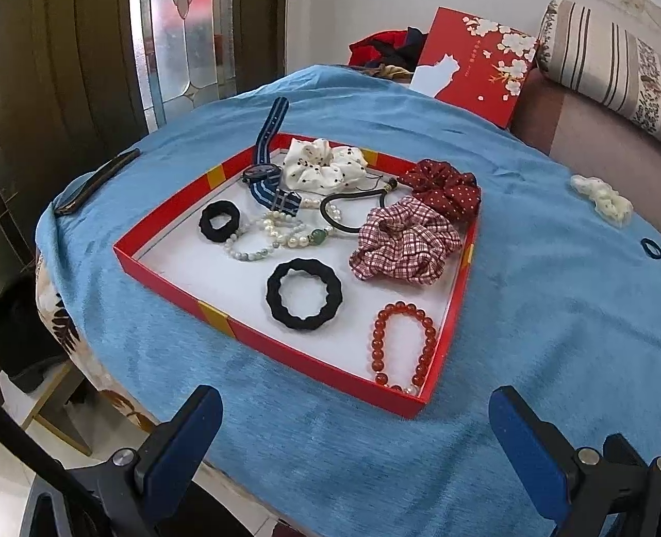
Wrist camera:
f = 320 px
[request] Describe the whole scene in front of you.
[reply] A surface covered with a blue cloth holds an open red-edged box with a white inside, filled with hair accessories, beaded bracelets and a watch. Behind it are a red box printed with white blossoms, a patterned cushion and some red and dark fabric, while a pale scrunchie lies on the cloth to the right. A dark door or panel with a patterned glass section is at the upper left, and part of the floor shows at the lower left.
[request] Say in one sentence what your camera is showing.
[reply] A shallow red-rimmed box holding scrunchies, hair ties, beaded bracelets and a blue-strapped watch sits on a blue cloth, with my two gripper fingers at the bottom of the view.
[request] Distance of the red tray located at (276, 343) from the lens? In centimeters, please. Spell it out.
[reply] seventeen centimetres
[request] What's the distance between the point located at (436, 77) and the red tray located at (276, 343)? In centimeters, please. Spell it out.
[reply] sixty-four centimetres
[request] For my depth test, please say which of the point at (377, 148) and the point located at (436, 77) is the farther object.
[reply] the point located at (436, 77)
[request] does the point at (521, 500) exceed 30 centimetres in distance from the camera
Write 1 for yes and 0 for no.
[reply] 0
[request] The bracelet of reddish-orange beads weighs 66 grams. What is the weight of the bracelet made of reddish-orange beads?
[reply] It weighs 66 grams.
